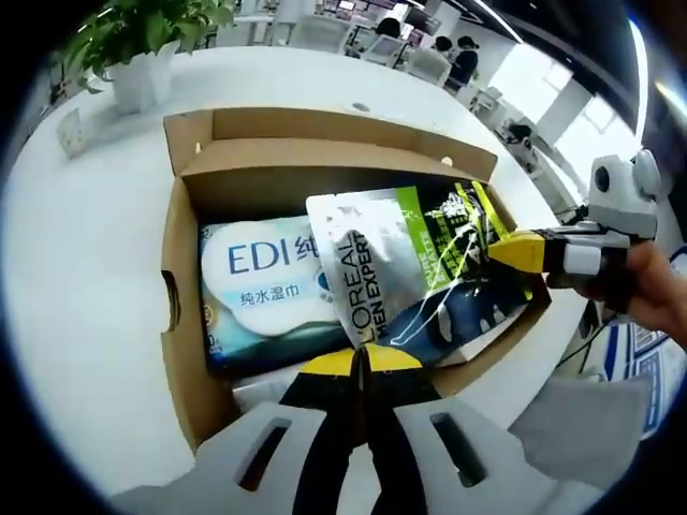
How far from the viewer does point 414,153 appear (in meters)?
0.308

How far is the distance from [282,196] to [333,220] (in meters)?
0.046

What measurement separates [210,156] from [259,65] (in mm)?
525

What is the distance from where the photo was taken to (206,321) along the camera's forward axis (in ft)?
0.344

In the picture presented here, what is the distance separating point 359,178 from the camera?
0.160m

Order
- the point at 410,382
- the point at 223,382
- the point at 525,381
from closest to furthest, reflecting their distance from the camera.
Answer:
the point at 410,382, the point at 223,382, the point at 525,381

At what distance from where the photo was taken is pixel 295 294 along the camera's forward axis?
121 millimetres

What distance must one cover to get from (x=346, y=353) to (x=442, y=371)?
0.082m

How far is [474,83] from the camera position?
10.483 ft

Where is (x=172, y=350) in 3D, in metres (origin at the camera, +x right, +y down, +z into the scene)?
(-0.075, 0.042, 0.065)

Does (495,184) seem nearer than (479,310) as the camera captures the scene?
No

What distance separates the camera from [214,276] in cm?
11.1

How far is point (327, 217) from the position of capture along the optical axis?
0.416 feet

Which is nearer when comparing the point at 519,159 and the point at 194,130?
the point at 194,130

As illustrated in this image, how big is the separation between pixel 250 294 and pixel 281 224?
4.9 centimetres

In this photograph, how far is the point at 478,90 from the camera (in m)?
3.135

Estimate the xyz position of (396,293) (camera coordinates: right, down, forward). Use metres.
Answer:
(0.025, 0.026, 0.133)

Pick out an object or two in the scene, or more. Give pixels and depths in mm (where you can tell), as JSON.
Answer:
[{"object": "open cardboard shoe box", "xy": [177, 322], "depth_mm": 77}, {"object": "white table", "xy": [75, 247]}, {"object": "potted plant", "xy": [134, 43]}]
